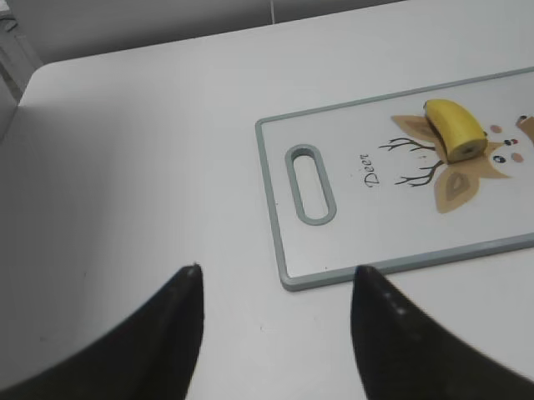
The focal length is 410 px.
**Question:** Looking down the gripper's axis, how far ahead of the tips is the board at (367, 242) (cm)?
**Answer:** 22.5 cm

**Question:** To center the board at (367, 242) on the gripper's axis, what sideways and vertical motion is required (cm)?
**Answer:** Right: 8.6 cm, then down: 10.7 cm

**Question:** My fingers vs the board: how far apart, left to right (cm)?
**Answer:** Right: 8.6 cm

